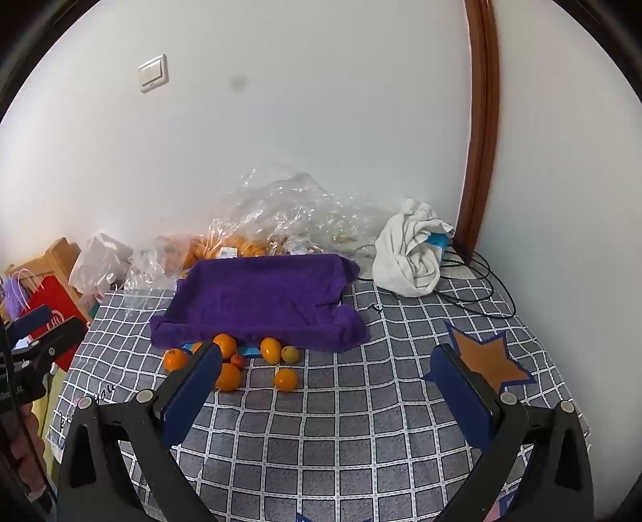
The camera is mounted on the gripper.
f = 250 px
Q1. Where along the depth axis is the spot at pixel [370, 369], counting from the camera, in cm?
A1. 33.3 cm

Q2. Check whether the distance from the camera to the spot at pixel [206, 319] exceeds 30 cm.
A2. Yes

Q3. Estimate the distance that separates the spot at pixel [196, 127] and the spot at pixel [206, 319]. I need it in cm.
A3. 45.2 cm

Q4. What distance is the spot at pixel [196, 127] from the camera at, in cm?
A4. 46.5 cm

